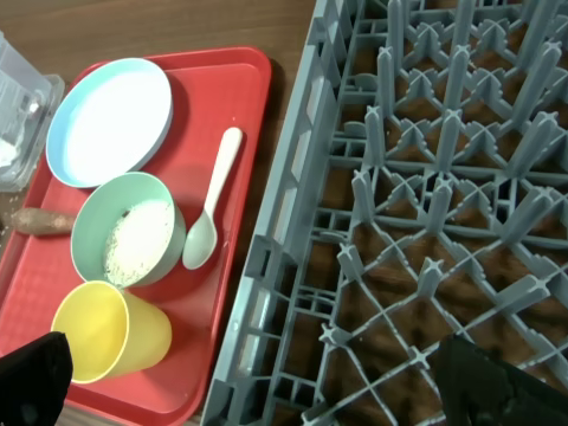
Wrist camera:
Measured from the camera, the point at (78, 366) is 30 cm away.
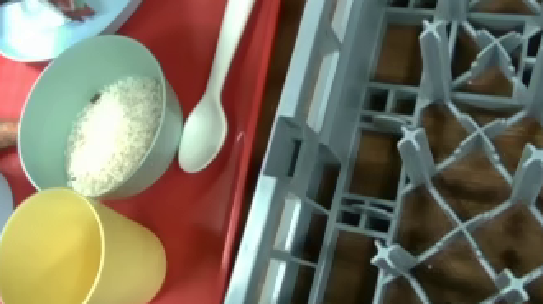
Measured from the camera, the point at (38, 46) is 45 cm away.
